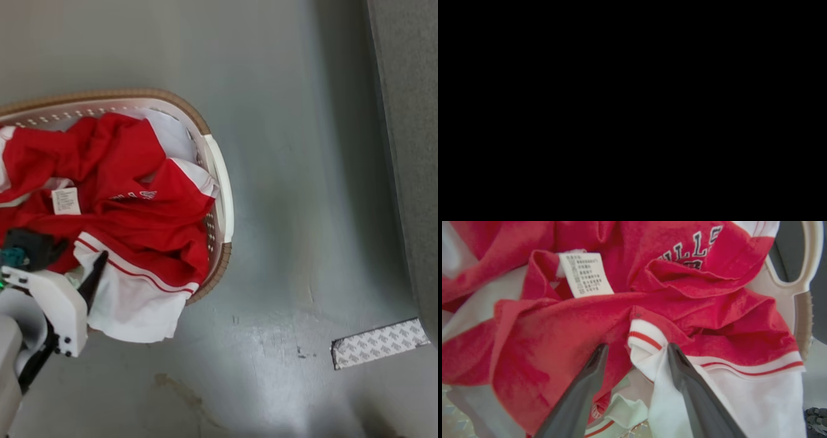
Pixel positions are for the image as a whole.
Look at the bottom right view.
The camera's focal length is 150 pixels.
Which of these two is further from the camera: the spot at (x=487, y=428), the spot at (x=785, y=254)?
The spot at (x=785, y=254).
Could you estimate how far the spot at (x=499, y=412) is from the camera in inches?
Roughly 4.5 inches.
Need to know how much deeper the spot at (x=784, y=250) is than the spot at (x=476, y=397). Measure in inches.
Roughly 6.5 inches.
